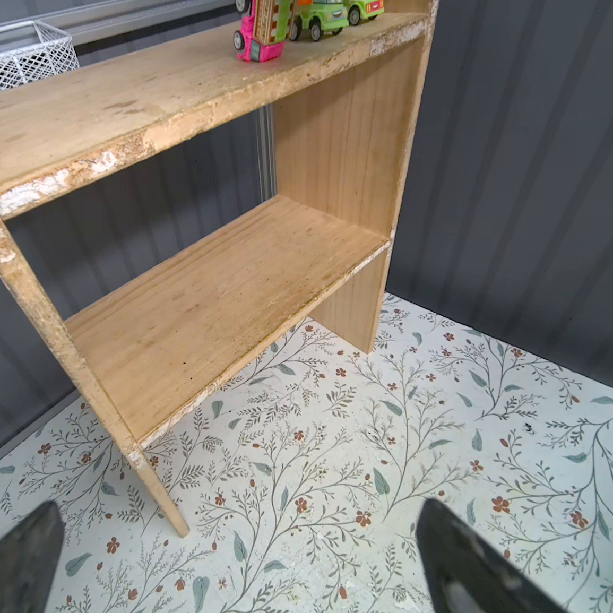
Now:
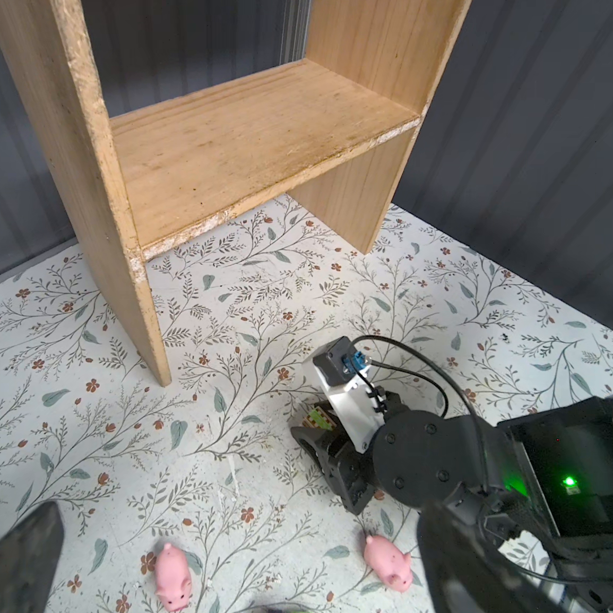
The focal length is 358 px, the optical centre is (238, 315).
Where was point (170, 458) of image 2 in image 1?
out of view
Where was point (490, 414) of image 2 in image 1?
[529, 526]
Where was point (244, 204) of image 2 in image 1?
[231, 371]
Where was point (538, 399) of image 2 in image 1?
[579, 500]
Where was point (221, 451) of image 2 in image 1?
[246, 610]
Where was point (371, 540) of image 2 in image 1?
out of view
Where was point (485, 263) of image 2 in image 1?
[492, 344]
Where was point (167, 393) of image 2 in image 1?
[187, 545]
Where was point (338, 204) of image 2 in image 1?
[333, 309]
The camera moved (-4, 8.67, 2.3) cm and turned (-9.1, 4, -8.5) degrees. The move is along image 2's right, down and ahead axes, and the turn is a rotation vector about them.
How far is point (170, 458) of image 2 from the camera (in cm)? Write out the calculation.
Match in image 1: out of view, so can't triangulate
Depth ≈ 40.3 cm
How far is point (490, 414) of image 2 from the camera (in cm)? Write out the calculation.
Match in image 1: (529, 526)
Lens distortion: small, but non-square pixels can throw off triangulation
Depth ≈ 44.3 cm
